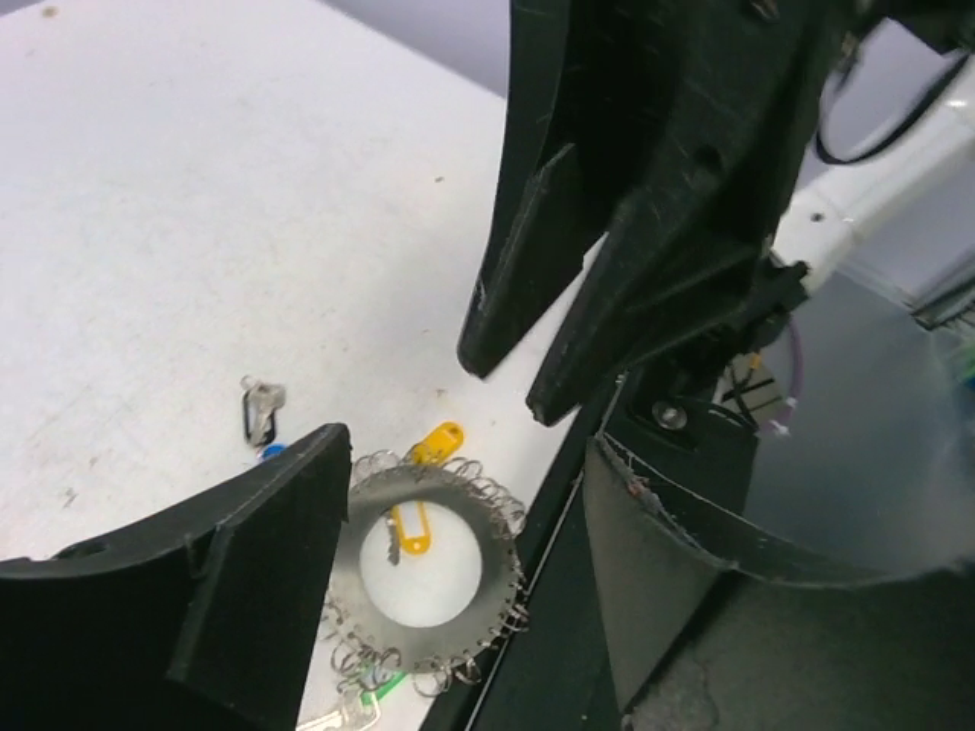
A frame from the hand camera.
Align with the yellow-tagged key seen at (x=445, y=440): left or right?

Left

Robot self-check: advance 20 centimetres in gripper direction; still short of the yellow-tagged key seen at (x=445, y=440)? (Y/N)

N

